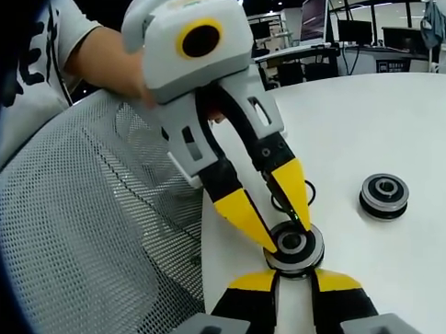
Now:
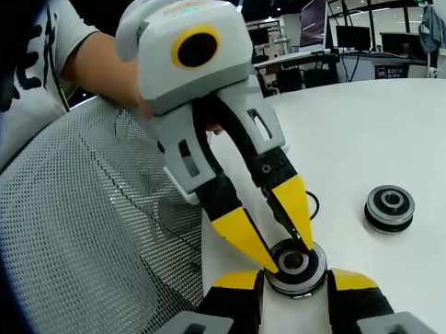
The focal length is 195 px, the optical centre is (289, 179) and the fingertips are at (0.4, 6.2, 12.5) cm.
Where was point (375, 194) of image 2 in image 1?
[370, 182]
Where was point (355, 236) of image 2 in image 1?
[350, 222]
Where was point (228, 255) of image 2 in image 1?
[229, 237]
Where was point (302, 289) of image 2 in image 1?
[299, 268]
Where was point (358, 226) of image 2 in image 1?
[353, 212]
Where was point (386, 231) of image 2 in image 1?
[380, 218]
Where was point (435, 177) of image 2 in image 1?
[430, 167]
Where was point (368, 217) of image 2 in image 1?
[362, 204]
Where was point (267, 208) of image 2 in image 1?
[266, 190]
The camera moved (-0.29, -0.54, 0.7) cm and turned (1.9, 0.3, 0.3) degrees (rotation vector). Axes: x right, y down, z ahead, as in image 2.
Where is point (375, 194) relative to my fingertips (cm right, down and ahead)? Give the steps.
In image 1: (370, 182)
Lens distortion: small
Without the rotation = (370, 182) rotated by (-1.9, -0.3, -0.3) degrees = (369, 188)
Shift in x = 369 - 375 = -6 px, too small to triangulate
Depth by eye: about 15.1 cm
Right of the camera: about 7.2 cm
Down from the camera: about 1.3 cm
Offset = (right, down, depth) - fingertips = (7.2, 1.3, 15.1) - (0.4, 6.2, 12.5) = (6.8, -4.9, 2.6) cm
If I closed now, would that point be between the fingertips? no
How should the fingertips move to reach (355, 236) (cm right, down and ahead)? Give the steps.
In image 1: (350, 222)
Lens distortion: small
Without the rotation = (350, 222) rotated by (-1.9, -0.3, -0.3) degrees = (350, 228)
Shift in y = 228 - 236 = -8 px, too small to triangulate
Depth by eye: about 14.3 cm
Right of the camera: about 5.2 cm
Down from the camera: about 4.6 cm
Offset = (right, down, depth) - fingertips = (5.2, 4.6, 14.3) - (0.4, 6.2, 12.5) = (4.8, -1.6, 1.8) cm
If I closed now, would that point be between the fingertips? no
